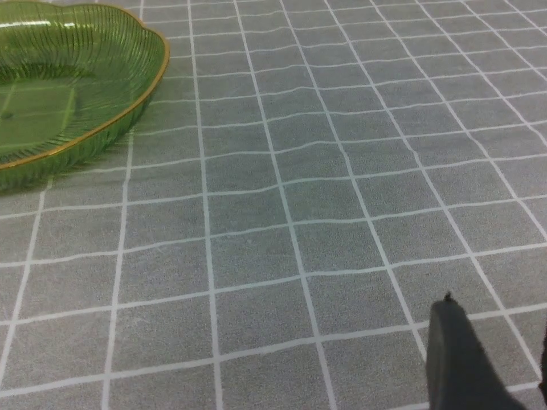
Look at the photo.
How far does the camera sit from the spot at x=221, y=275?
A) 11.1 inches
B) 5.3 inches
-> A
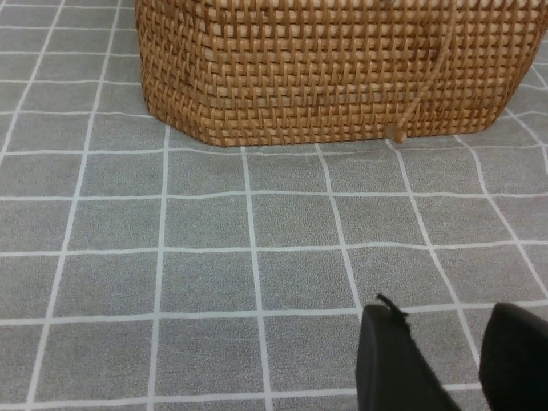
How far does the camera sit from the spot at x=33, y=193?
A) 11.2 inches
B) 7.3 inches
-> A
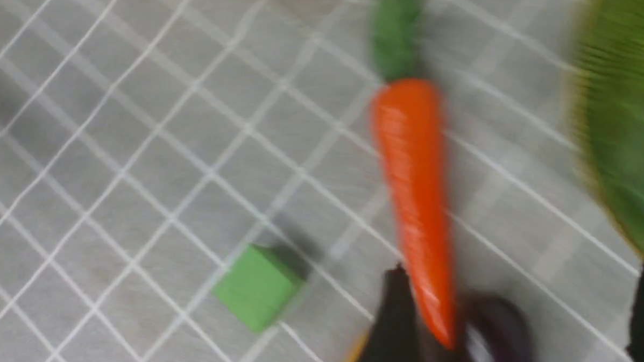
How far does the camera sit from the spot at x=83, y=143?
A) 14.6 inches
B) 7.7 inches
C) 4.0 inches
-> A
